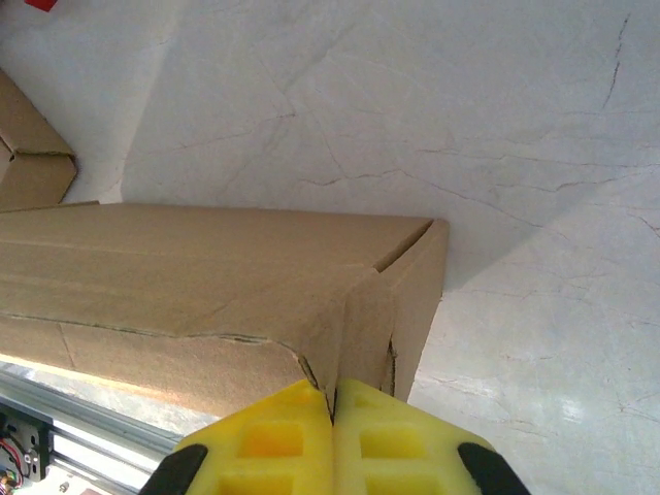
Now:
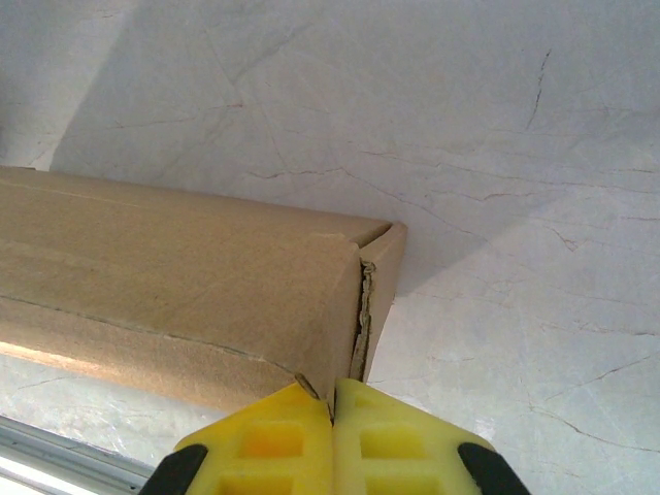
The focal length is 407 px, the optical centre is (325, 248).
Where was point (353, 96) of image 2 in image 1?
[405, 93]
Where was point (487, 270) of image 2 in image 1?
[563, 265]
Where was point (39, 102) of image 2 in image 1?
[113, 131]
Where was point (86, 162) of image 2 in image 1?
[157, 182]
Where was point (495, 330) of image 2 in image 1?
[575, 327]
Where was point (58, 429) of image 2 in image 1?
[158, 422]
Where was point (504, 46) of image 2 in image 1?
[572, 18]
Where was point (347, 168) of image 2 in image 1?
[404, 168]
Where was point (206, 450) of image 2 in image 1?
on the gripper
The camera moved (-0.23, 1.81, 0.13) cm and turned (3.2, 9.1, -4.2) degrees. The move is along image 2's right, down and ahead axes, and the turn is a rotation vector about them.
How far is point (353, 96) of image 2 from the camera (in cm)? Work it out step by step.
In image 1: (405, 93)
Lens distortion: small
Without the rotation = (405, 93) rotated by (-3.2, -9.1, 4.2) degrees = (348, 125)
Disparity in y = 125 − 96 = 29 px
Pixels from centre = 125 − 248 = -123 px
Depth = (focal length × move down − pixels from centre × move ahead) ÷ disparity = (407 × 1.81 − (-123) × 0.13) ÷ 29 = (736.67 − (-15.99)) ÷ 29 = 752.66 ÷ 29 = 26.0 cm
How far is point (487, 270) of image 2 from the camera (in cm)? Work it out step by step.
In image 1: (563, 265)
Lens distortion: small
Without the rotation = (563, 265) rotated by (-3.2, -9.1, 4.2) degrees = (481, 300)
Disparity in y = 300 − 270 = 30 px
Pixels from centre = 300 − 248 = 52 px
Depth = (focal length × move down − pixels from centre × move ahead) ÷ disparity = (407 × 1.81 − 52 × 0.13) ÷ 30 = (736.67 − 6.76) ÷ 30 = 729.91 ÷ 30 = 24.3 cm
